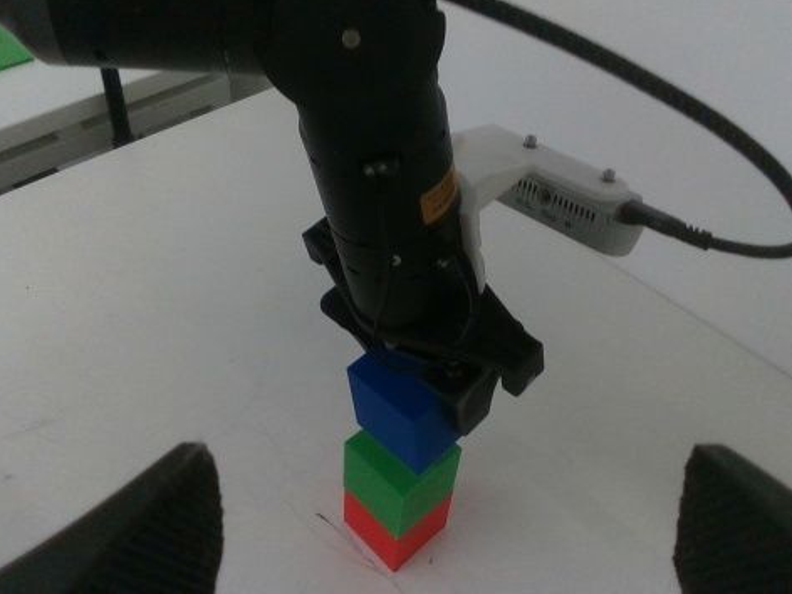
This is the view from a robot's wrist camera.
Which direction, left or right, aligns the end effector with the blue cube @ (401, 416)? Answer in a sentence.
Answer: To bring the tool in line with the blue cube @ (401, 416), nudge it left.
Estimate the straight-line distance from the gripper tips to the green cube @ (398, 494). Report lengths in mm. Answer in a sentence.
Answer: The straight-line distance between the gripper tips and the green cube @ (398, 494) is 303 mm.
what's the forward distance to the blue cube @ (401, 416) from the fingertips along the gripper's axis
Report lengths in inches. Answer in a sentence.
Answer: Only counting the approach direction, the blue cube @ (401, 416) is forward of the fingertip plane by 8.6 in.
